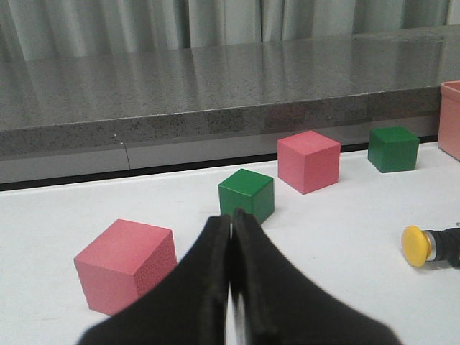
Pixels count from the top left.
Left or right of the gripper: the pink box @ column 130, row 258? left
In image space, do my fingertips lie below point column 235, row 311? no
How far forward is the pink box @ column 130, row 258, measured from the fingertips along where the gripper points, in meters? 0.153
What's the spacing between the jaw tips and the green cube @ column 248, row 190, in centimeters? 28.3
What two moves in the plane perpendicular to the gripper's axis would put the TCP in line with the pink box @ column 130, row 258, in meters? 0.081 left / 0.111 down
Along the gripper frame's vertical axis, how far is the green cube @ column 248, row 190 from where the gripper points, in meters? 0.103 down
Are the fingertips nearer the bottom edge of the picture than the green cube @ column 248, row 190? yes
